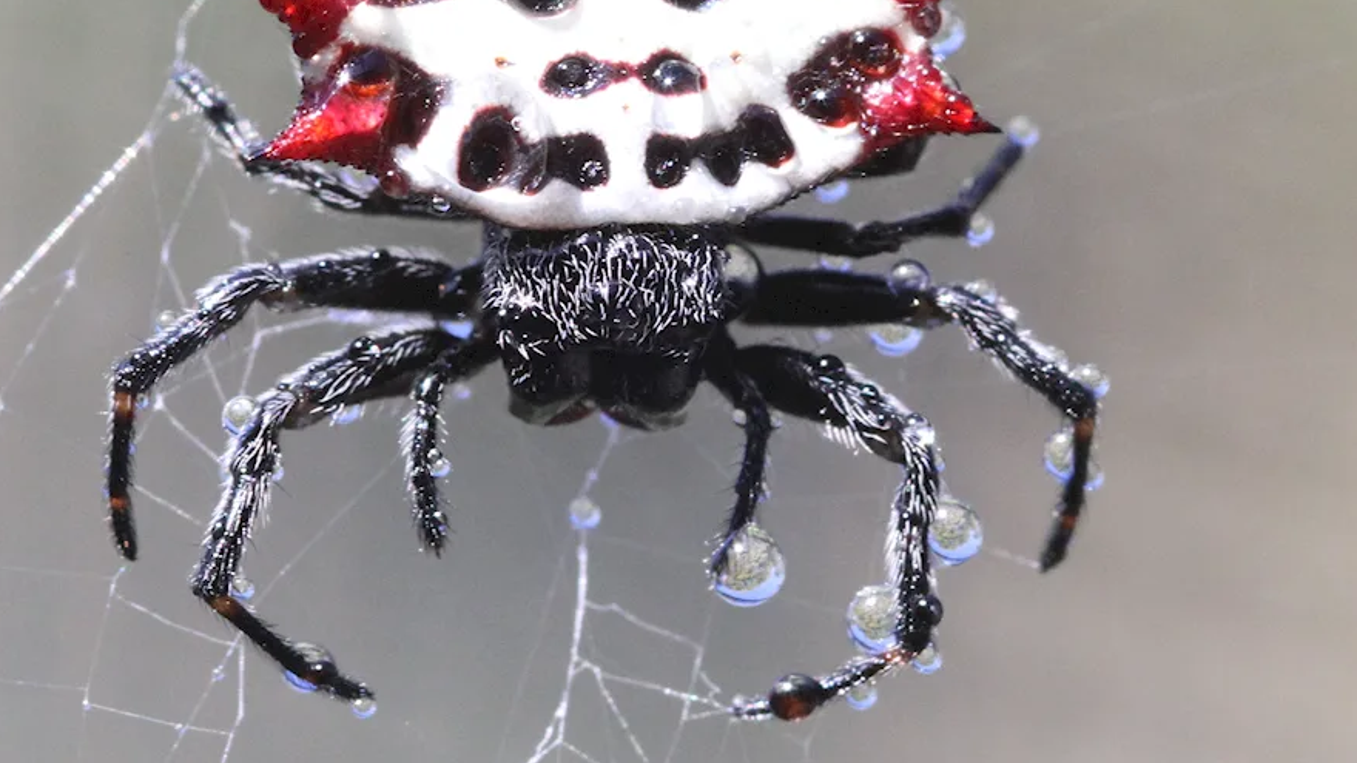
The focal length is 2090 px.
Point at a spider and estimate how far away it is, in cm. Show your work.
Position in the image: (608, 161)
Opposite edges: (114, 369), (1016, 130)
Span in the image = √((1016 − 114)² + (369 − 130)²) = 933 px
Real span ≈ 1.1 cm
Distance = focal length × real span ÷ span in the image = 2090 × 1.1 ÷ 933 = 2.5 cm
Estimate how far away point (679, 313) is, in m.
0.03
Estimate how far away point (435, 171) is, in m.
0.03
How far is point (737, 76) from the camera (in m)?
0.03
